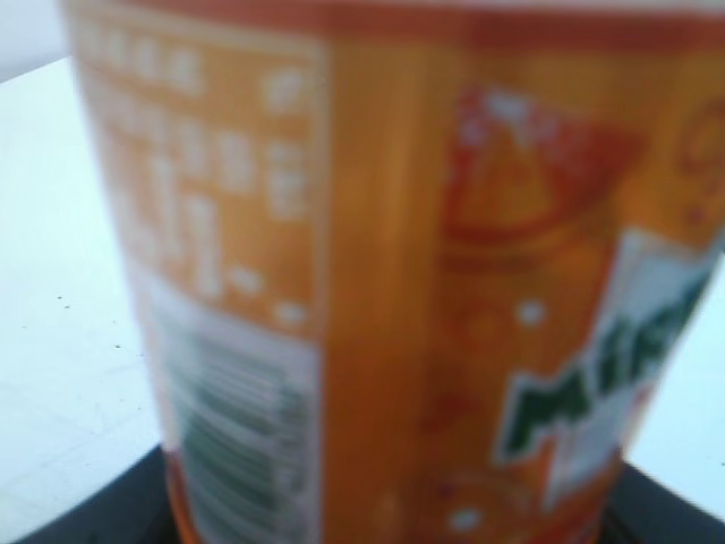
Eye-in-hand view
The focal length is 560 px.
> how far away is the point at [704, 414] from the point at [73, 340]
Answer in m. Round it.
Roughly 0.26 meters.
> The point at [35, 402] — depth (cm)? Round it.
Roughly 21 centimeters.
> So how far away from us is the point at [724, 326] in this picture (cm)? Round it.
I'd say 28 centimeters.
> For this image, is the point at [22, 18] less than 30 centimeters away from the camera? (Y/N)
N.
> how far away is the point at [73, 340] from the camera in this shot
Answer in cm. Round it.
Its depth is about 24 centimeters.
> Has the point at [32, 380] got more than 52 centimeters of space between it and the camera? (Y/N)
N.
